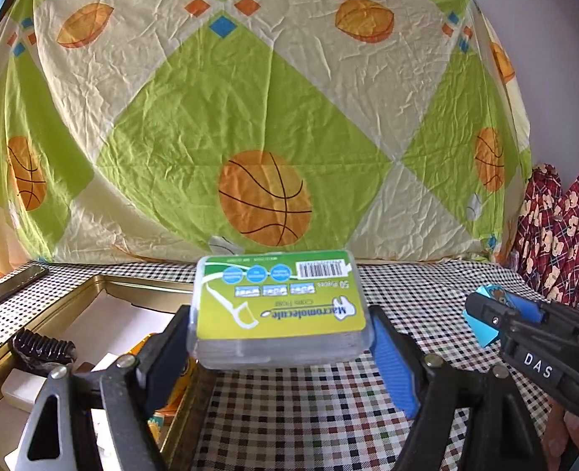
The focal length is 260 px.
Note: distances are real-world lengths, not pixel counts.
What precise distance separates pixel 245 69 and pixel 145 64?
6.83 inches

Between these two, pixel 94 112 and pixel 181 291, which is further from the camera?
pixel 94 112

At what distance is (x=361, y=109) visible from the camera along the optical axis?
396 mm

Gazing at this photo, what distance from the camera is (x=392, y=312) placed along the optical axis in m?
0.330

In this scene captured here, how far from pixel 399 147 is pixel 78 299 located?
0.559 meters

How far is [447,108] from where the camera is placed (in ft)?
1.381

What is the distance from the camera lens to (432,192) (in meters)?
0.460

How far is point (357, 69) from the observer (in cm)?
37.7

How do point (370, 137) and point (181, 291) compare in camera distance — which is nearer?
point (181, 291)

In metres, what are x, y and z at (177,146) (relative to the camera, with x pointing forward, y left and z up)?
(0.360, 0.176, 0.142)

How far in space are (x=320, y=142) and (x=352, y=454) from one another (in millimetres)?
410

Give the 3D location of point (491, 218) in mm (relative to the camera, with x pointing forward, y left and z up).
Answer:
(495, -508, 46)

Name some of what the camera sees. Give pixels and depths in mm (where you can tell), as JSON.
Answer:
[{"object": "clear plastic floss-pick box", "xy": [278, 307]}, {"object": "blue brick", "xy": [486, 335], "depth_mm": 137}, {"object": "dark phone", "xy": [19, 283]}, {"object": "dark comb", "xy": [42, 349]}, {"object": "gold tin", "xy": [136, 285], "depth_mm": 283}]

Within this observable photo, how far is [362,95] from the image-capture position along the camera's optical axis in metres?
0.390

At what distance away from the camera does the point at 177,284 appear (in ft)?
0.920

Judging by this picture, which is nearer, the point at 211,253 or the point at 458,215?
the point at 211,253

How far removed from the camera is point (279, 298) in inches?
4.13

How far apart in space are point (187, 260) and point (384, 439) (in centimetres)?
42.0
